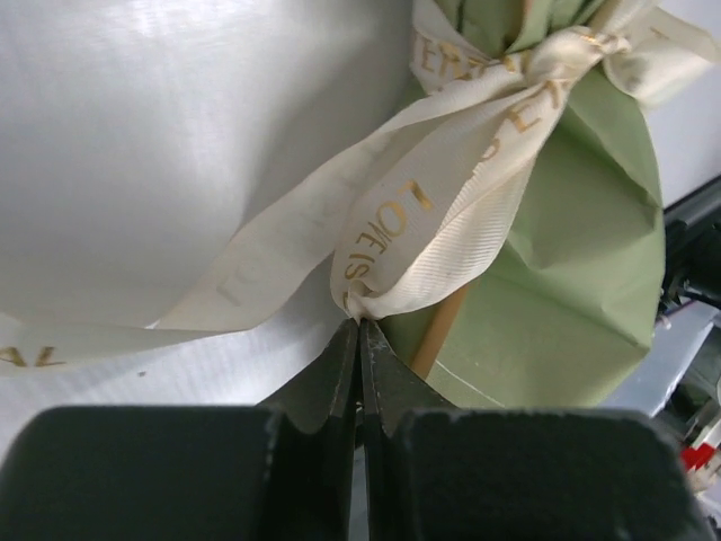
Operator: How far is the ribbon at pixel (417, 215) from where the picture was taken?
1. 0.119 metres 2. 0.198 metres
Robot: 1
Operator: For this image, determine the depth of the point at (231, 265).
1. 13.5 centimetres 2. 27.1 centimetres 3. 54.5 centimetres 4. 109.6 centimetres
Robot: 1
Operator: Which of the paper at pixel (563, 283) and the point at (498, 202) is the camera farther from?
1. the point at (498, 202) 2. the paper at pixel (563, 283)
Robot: 2
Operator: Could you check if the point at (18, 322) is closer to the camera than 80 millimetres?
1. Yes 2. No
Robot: 2
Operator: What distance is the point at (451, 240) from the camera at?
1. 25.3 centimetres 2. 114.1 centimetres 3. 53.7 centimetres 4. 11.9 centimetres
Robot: 4
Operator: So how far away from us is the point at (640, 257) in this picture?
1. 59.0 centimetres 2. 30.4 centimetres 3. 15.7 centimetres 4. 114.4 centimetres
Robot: 3
